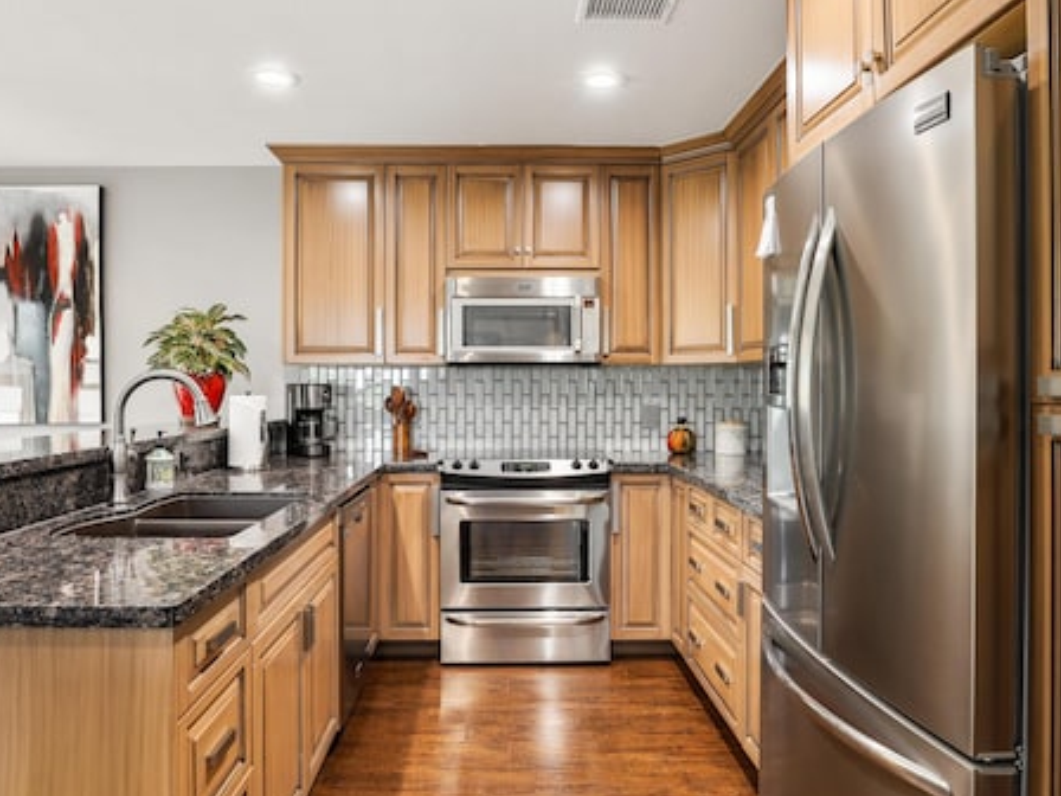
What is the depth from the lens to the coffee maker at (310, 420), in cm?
413.3
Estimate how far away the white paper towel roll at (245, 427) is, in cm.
338.1
